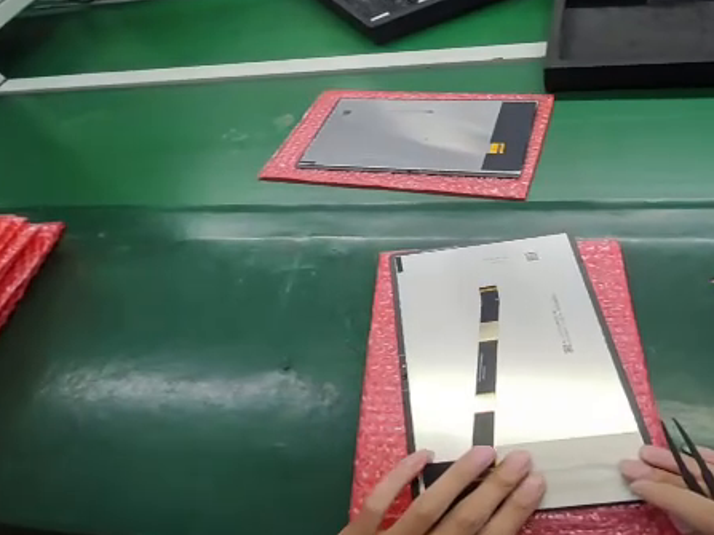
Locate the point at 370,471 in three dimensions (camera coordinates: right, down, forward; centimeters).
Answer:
(1.2, 17.2, 33.8)

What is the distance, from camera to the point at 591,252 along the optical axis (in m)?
0.359

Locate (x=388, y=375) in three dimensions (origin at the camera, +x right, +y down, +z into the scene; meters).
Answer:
(0.025, 0.101, 0.363)

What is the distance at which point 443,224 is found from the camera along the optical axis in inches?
16.83

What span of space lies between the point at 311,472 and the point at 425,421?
0.089 metres

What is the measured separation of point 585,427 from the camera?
30.4 centimetres

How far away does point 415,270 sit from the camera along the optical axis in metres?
0.396

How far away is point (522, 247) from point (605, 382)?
141mm

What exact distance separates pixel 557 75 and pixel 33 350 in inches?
24.49

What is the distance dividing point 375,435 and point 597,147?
1.247 ft

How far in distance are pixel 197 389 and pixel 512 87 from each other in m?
0.497

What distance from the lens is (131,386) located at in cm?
44.6

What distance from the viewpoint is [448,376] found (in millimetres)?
348

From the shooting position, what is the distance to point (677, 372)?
312mm

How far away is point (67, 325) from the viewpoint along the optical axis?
20.04 inches

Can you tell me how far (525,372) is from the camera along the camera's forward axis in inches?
13.09

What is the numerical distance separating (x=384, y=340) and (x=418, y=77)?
0.411m

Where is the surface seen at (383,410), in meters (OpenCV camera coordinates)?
(0.022, 0.128, 0.352)

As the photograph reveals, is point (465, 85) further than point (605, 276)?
Yes
